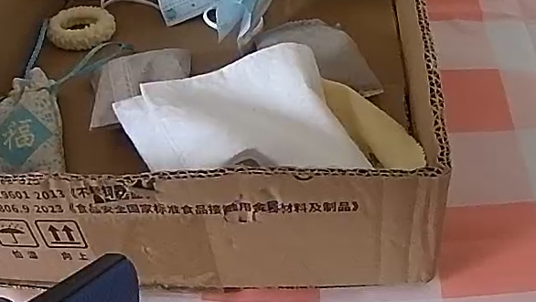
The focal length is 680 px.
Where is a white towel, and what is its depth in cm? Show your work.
Location: (262, 109)
Opposite edges: (113, 108), (326, 106)
Apparent span = sqrt((326 - 113)**2 + (108 - 106)**2) = 213 px
Physical span ~ 10.8 cm
Distance from the camera = focal length * physical span / apparent span = 680 * 10.8 / 213 = 34.5 cm
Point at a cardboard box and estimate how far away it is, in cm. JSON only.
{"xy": [217, 229], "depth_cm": 27.3}
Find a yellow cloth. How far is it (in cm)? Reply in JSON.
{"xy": [369, 125], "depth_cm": 33.7}
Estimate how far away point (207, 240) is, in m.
0.277
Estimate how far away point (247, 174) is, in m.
0.254
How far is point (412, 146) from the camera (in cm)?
32.5
